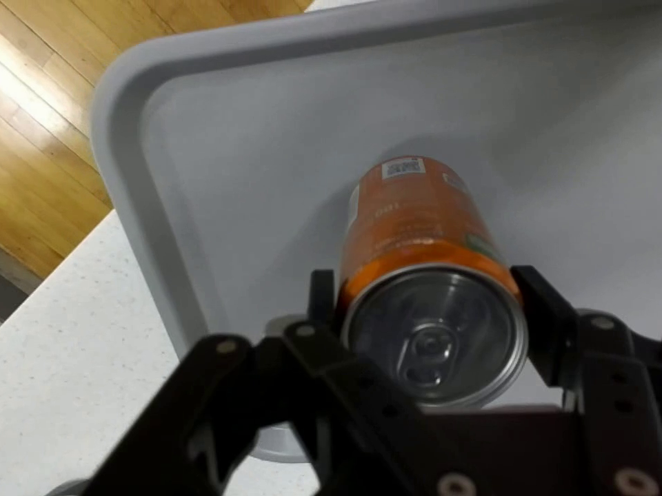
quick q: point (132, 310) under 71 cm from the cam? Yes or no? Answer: yes
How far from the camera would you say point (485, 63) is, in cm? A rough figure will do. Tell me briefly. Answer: In this image, the depth of point (485, 63) is roughly 24 cm.
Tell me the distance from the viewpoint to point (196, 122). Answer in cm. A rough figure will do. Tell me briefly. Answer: Relative to the camera, point (196, 122) sits at a depth of 26 cm.
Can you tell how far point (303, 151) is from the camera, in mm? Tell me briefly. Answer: The camera is separated from point (303, 151) by 267 mm.
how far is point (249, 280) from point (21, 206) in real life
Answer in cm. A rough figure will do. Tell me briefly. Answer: Point (21, 206) and point (249, 280) sit about 129 cm from each other.
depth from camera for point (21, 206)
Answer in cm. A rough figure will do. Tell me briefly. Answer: The range from the camera to point (21, 206) is 134 cm.
